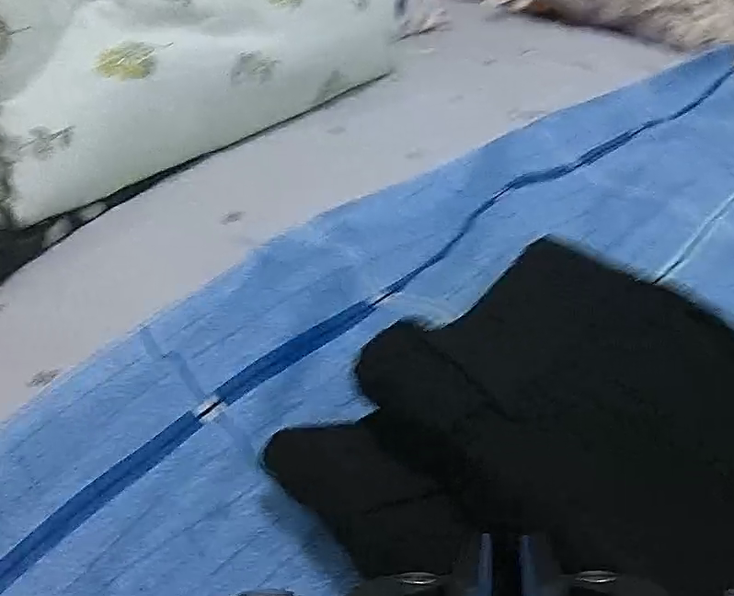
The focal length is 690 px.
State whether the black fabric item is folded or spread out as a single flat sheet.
Folded, with layers overlapping
Work out which of the point near column 141, row 1 and the surface at column 449, row 457 is closer to the camera.
The surface at column 449, row 457
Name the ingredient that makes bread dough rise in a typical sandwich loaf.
Yeast
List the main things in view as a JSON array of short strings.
["black fabric item", "blue striped cloth", "pale green fabric item with leaf print", "white patterned surface", "gripper tips"]
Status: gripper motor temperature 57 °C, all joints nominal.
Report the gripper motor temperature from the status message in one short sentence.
The gripper motor temperature is 57 °C.
In the actual world, the surface at column 297, row 449 is how far from the blue striped towel near column 599, row 204?
273 mm
How far does the camera sit from the surface at column 150, row 63?
434 mm
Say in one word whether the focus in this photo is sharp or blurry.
Blurry
